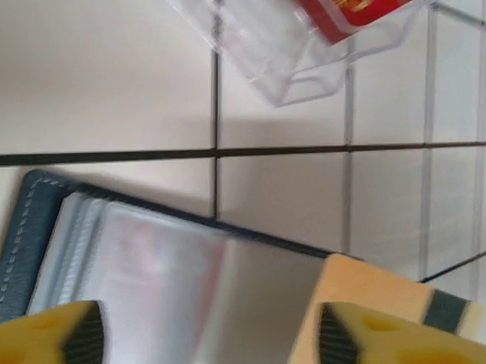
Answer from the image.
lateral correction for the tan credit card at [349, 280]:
right
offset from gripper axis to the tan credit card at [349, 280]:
right: 4.6 centimeters, down: 2.8 centimeters
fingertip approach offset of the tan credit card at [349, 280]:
4.5 centimeters
